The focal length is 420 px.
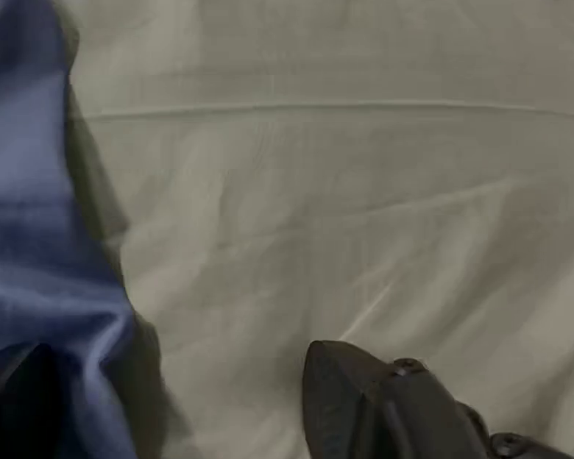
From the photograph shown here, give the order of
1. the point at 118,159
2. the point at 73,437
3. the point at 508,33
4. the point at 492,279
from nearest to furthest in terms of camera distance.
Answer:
the point at 73,437, the point at 118,159, the point at 492,279, the point at 508,33

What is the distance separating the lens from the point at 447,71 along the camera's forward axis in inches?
7.77

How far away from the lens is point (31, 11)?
13.1cm

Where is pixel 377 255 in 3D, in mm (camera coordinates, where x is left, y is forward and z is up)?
(-31, 145, -9)

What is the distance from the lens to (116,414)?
10.1cm

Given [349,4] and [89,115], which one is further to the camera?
[349,4]

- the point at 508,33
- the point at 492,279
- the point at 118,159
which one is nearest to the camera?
the point at 118,159

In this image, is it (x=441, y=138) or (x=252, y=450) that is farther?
(x=441, y=138)

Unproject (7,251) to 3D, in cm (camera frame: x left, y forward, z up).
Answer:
(8.5, 11.0, -0.9)

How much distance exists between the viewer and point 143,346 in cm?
11.6

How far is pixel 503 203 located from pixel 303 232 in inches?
3.77

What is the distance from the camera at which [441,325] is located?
5.54 inches

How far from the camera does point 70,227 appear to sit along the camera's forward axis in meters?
0.117

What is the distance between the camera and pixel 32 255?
0.367ft

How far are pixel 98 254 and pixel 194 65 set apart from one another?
86mm

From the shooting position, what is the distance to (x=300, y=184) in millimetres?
147

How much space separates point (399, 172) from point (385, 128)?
21 millimetres

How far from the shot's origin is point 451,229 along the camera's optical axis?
15.8cm

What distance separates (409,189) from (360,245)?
34 millimetres

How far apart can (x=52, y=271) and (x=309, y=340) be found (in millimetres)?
81

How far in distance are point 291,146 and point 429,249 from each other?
2.51 inches

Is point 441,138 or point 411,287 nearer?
point 411,287

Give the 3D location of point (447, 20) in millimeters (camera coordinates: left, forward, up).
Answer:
(-101, 220, 117)
